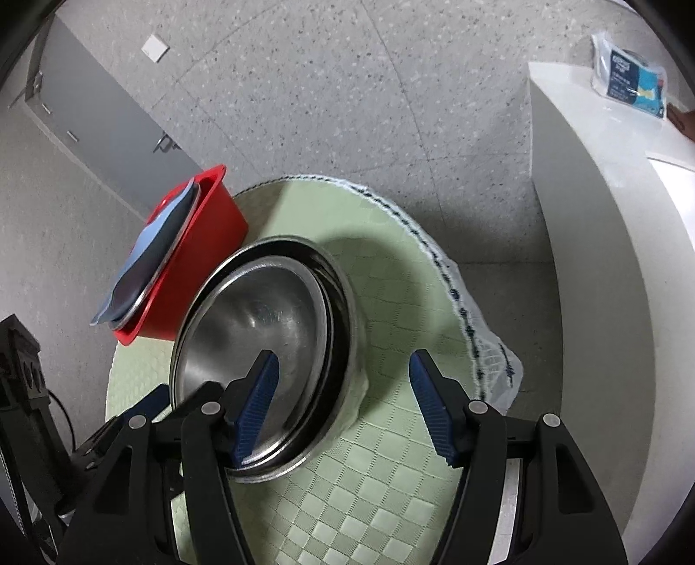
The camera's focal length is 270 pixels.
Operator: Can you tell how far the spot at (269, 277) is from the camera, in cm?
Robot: 16 cm
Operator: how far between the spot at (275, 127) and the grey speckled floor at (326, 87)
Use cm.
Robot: 22 cm
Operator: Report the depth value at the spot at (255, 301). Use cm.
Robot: 17 cm
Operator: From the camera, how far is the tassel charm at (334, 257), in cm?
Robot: Not in frame
